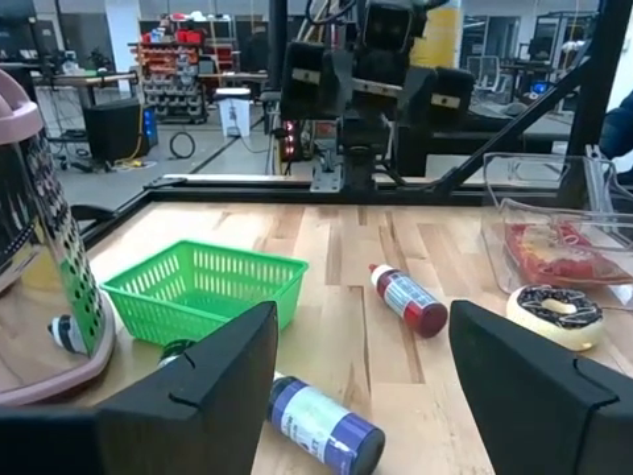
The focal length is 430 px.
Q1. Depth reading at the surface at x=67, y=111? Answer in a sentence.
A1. Seen from the camera, the surface at x=67, y=111 lies at a depth of 4.367 m.

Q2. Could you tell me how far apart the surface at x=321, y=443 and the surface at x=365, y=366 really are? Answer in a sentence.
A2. The 3D distance between the surface at x=321, y=443 and the surface at x=365, y=366 comes to 0.109 m.

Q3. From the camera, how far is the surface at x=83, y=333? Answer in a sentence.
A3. From the lens, the surface at x=83, y=333 is about 0.324 m away.

